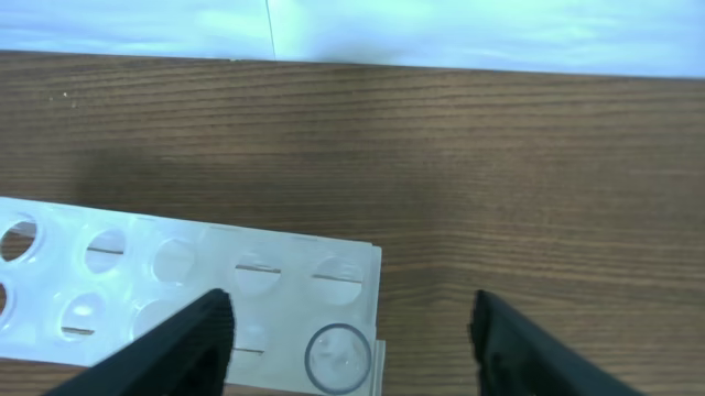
To grasp the rack seen at (209, 248), the jaws have to slide left.
Counting only the direction the gripper points, the rack seen at (209, 248) is ahead of the jaw tips by 3.5 centimetres.
